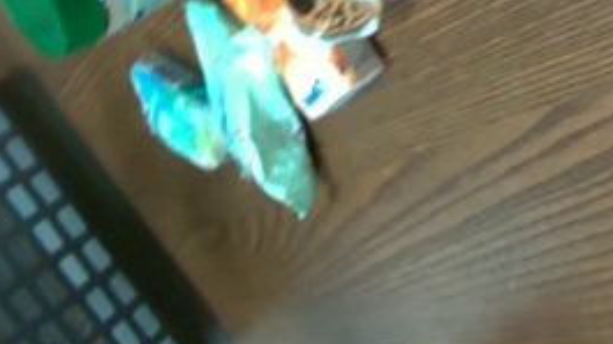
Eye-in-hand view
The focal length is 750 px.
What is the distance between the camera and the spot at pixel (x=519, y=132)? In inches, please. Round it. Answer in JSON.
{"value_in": 12}
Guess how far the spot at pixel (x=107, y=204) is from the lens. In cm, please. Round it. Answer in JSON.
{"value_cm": 71}
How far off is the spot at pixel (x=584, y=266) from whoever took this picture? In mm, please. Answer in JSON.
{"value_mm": 324}
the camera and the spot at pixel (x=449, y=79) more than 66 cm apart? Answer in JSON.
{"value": false}
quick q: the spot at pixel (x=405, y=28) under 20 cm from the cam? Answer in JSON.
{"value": false}
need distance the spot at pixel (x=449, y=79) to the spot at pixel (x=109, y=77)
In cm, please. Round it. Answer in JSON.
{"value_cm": 34}
